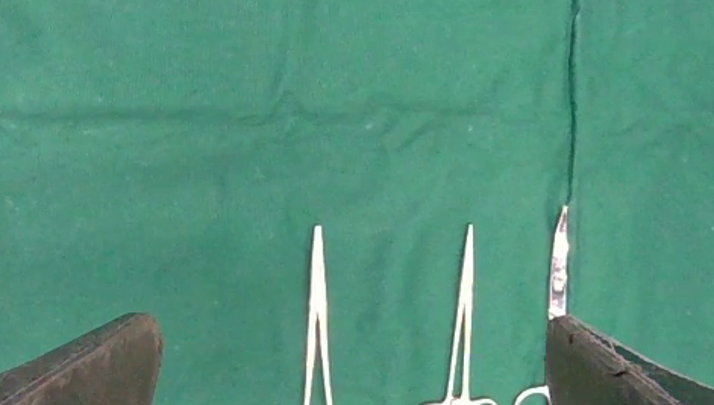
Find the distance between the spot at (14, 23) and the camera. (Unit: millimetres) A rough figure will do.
Around 281mm

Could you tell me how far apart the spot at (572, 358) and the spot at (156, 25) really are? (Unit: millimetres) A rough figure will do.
Around 243mm

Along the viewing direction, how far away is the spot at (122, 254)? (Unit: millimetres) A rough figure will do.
Around 301mm

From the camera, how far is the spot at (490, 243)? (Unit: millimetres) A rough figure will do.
Around 364mm

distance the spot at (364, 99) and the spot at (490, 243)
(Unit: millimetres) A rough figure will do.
Around 107mm

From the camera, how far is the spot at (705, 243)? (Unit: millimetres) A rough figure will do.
Around 417mm

